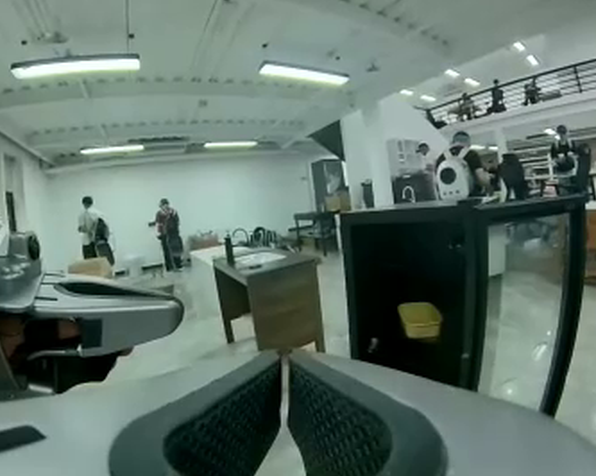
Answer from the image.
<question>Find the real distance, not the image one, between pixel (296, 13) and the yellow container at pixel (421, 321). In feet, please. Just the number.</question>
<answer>9.0</answer>
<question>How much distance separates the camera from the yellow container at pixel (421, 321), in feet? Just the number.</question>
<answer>2.7</answer>
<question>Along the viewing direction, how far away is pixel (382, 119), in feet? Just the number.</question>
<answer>13.9</answer>
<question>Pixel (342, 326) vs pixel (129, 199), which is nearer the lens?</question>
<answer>pixel (342, 326)</answer>
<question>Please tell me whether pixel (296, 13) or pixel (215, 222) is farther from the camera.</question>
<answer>pixel (215, 222)</answer>
